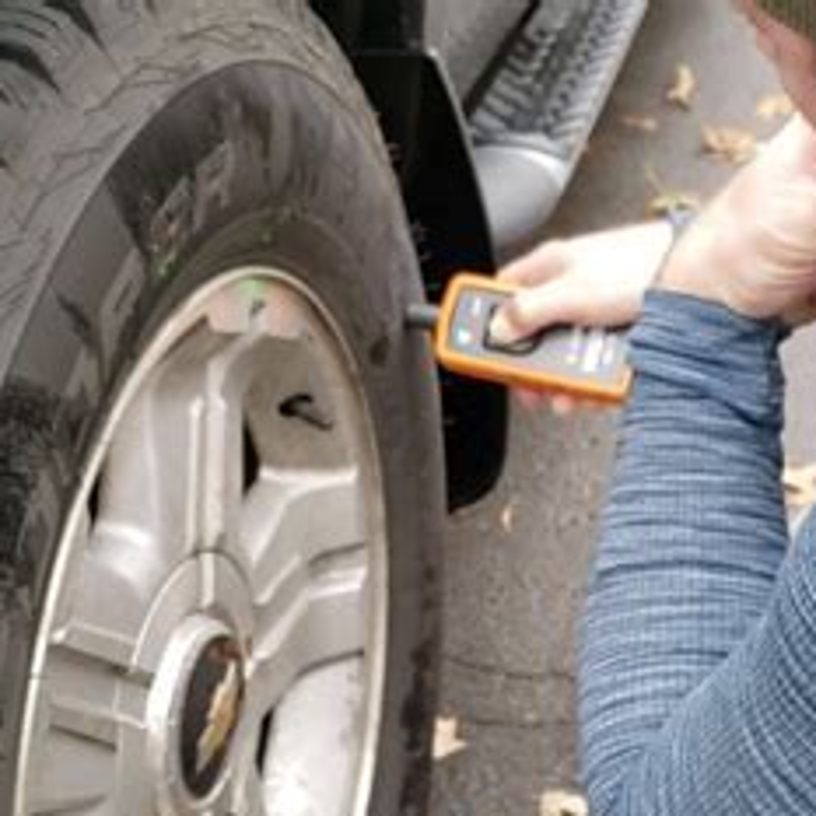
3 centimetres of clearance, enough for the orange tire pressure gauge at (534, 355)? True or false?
False

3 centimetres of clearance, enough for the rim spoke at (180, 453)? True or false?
False

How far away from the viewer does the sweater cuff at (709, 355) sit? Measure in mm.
About 1715 millimetres

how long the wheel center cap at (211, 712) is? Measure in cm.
About 8 centimetres

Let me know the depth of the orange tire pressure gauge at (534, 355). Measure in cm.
About 188 centimetres

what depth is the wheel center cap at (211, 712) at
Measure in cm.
About 182 centimetres

